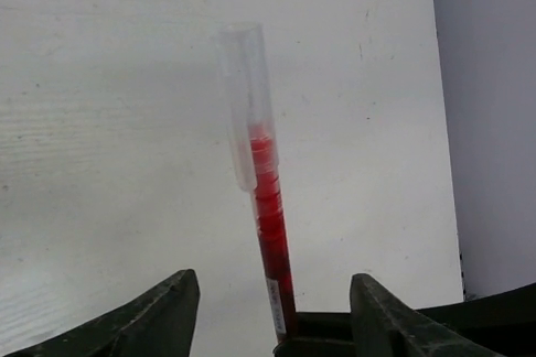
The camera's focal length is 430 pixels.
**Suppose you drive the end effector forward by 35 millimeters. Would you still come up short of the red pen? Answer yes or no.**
No

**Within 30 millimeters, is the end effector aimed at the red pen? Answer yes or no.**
No

